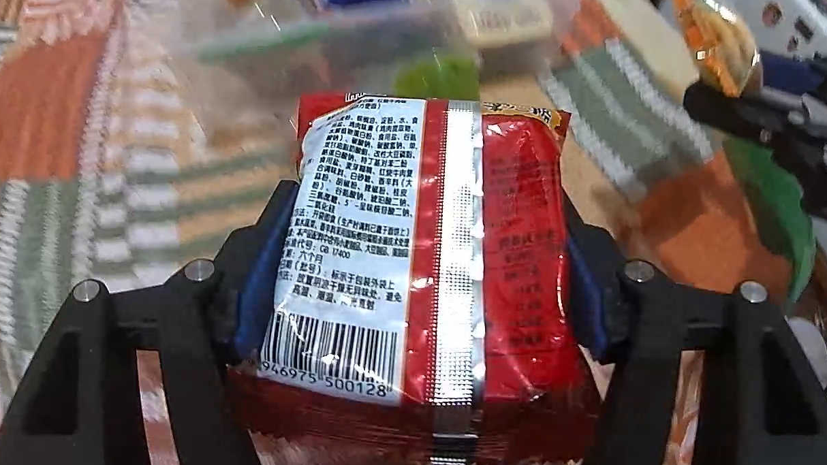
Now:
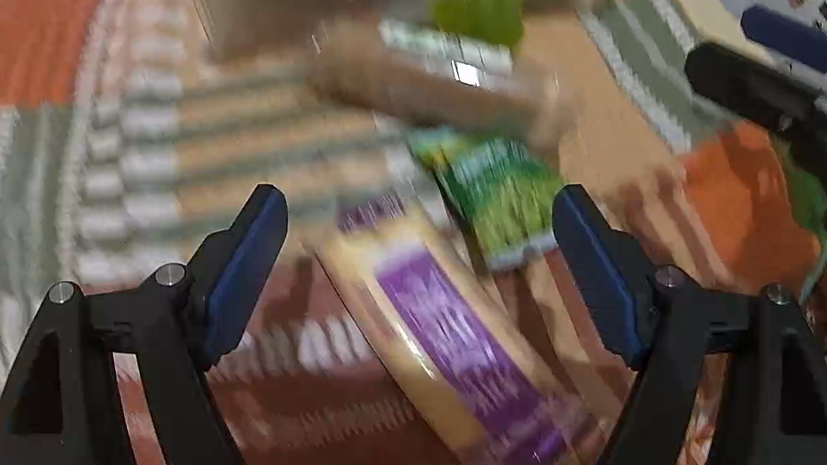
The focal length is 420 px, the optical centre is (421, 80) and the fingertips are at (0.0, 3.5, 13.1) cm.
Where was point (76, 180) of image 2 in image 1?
[87, 248]
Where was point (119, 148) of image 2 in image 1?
[124, 220]
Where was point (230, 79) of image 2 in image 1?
[220, 159]
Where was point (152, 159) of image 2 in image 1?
[155, 230]
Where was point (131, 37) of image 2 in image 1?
[127, 116]
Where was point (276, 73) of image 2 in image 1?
[261, 153]
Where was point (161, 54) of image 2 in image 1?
[156, 133]
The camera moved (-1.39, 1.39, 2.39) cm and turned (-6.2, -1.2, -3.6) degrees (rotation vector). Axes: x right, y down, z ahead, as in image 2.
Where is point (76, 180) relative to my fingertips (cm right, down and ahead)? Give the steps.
In image 1: (87, 248)
Lens distortion: too large to triangulate
Estimated depth ≈ 16.7 cm
Right of the camera ≈ -18.9 cm
Down from the camera ≈ 5.5 cm
Offset = (right, down, depth) - fingertips = (-18.9, 5.5, 16.7) - (0.0, 3.5, 13.1) = (-18.9, 2.0, 3.6) cm
Between the fingers? no
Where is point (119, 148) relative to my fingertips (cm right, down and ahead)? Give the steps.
In image 1: (124, 220)
Lens distortion: too large to triangulate
Estimated depth ≈ 18.0 cm
Right of the camera ≈ -16.2 cm
Down from the camera ≈ 3.7 cm
Offset = (right, down, depth) - fingertips = (-16.2, 3.7, 18.0) - (0.0, 3.5, 13.1) = (-16.2, 0.2, 4.9) cm
Between the fingers? no
